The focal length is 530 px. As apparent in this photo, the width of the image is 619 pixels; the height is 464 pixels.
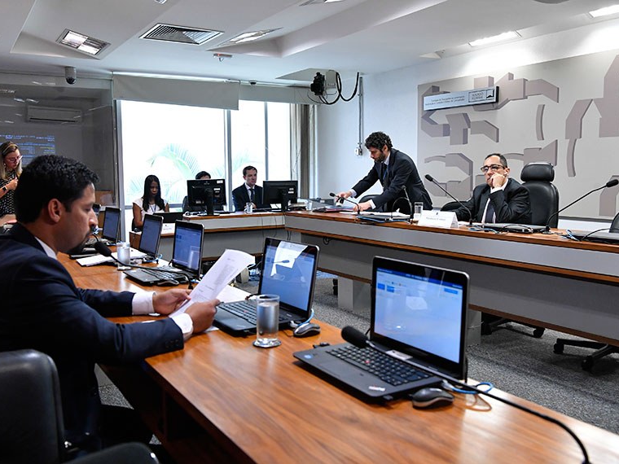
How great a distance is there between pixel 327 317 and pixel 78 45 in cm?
410

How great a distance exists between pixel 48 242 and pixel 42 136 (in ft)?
20.8

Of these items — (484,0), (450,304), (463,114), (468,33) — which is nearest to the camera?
(450,304)

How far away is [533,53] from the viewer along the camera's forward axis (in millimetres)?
5594

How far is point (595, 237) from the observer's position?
2.95m

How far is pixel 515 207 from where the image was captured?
165 inches

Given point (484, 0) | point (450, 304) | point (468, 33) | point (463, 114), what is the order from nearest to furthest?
point (450, 304) < point (484, 0) < point (468, 33) < point (463, 114)

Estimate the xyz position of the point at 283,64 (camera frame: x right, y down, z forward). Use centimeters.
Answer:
(-35, -220, 699)

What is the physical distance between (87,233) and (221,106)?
686 cm

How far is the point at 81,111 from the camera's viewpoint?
7.32 m

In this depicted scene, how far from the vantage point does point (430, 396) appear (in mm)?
1243

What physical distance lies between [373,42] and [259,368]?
4997mm

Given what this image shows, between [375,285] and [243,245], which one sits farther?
[243,245]

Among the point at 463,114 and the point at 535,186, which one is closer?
the point at 535,186

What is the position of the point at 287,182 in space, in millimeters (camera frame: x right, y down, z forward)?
(-255, -580, 6253)

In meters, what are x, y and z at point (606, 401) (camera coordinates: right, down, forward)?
(1.65, 0.94, 3.00)

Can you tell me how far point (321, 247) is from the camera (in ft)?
17.2

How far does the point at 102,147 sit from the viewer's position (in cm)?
749

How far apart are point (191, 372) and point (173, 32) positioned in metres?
4.72

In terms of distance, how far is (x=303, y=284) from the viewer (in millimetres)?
1926

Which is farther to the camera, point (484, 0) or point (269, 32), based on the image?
point (269, 32)

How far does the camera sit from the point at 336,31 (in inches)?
219

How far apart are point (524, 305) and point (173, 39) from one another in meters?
4.34
